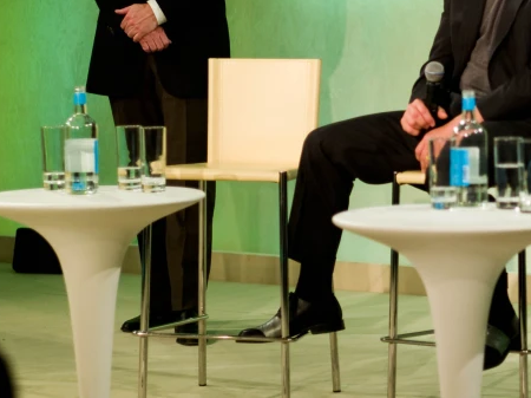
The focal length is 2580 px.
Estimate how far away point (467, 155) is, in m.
5.719
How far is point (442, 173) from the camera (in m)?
5.645
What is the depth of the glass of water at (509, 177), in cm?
557.0
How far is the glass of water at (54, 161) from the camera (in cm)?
659.0
